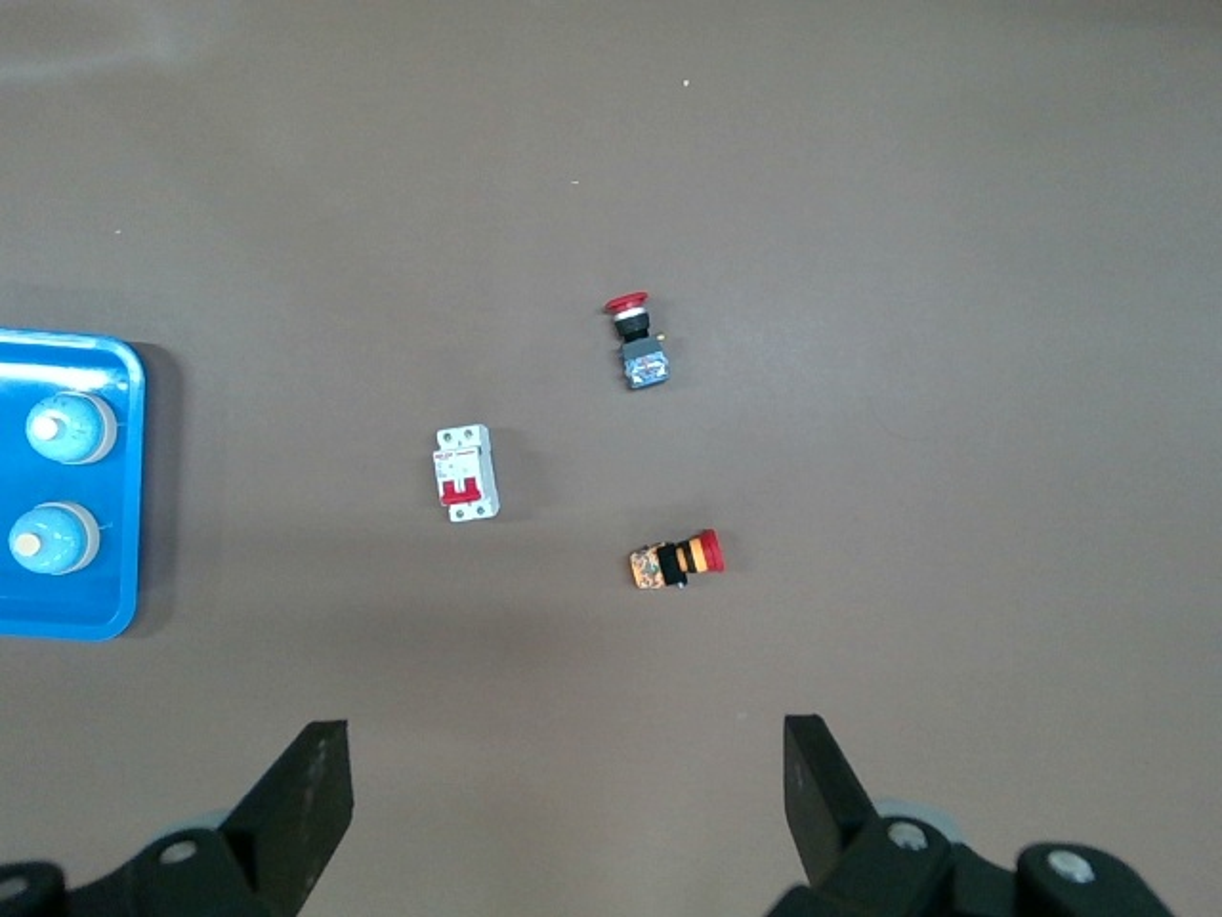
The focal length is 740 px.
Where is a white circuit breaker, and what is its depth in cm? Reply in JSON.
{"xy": [464, 447], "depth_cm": 60.6}
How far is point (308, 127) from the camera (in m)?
0.641
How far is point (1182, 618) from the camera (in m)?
0.655
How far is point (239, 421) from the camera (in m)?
0.655
